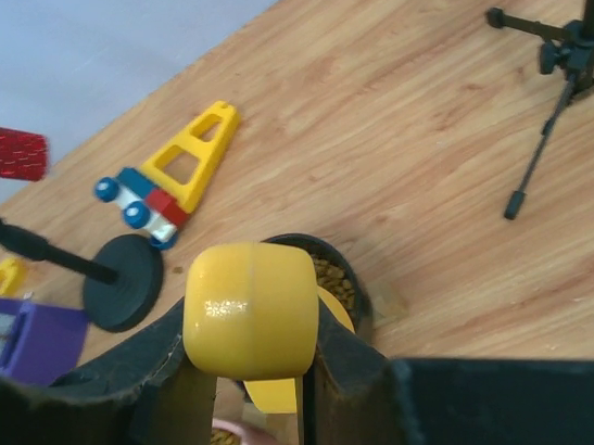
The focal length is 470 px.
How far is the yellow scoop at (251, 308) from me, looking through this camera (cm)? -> The yellow scoop at (251, 308) sits about 8.6 cm away.
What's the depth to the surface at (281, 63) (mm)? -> I'd estimate 532 mm.
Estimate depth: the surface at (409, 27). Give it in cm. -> 47.2 cm.
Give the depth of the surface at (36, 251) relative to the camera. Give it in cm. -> Its depth is about 40.2 cm.
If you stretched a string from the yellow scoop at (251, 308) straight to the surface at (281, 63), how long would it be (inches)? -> The distance is about 19.2 in.
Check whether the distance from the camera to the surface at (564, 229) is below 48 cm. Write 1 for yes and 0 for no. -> 1
